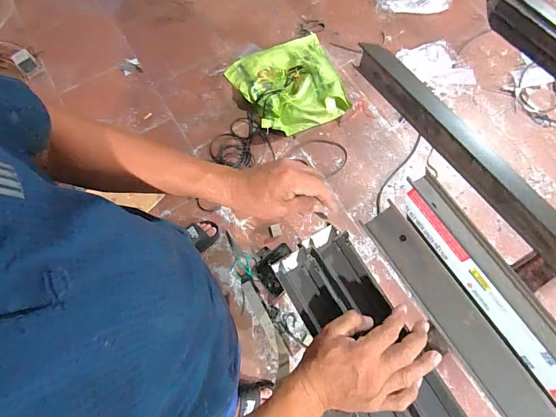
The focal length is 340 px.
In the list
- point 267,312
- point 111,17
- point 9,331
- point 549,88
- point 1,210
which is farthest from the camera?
point 111,17

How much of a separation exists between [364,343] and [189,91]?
4.896 feet

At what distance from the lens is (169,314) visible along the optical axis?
0.326 meters

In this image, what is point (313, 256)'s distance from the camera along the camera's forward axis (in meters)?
0.483

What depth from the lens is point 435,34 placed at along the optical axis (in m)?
1.680

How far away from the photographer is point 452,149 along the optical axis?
540mm

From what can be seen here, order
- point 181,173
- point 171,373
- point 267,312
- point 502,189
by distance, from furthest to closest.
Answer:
point 267,312
point 502,189
point 181,173
point 171,373

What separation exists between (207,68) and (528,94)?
151.0 centimetres

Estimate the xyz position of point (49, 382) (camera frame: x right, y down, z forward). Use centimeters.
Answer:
(-14.1, 10.7, 21.0)

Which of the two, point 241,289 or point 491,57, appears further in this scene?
point 491,57

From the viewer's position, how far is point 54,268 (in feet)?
0.827

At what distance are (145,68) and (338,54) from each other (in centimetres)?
93.4

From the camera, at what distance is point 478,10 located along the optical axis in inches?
66.90

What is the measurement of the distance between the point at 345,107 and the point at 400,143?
288 mm

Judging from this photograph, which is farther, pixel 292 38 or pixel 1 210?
pixel 292 38

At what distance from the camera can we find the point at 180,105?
158.1 cm

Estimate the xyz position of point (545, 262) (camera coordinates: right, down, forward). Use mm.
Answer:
(398, 80, 508)

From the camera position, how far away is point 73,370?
22.7 centimetres

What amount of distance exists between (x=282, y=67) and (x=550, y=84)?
125.4cm

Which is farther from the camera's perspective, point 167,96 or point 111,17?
point 111,17

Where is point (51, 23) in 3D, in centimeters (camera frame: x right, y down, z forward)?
(-118.7, -97.1, 179.0)

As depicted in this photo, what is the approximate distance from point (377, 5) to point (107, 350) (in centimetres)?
201.4

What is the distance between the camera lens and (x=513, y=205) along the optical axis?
1.656ft
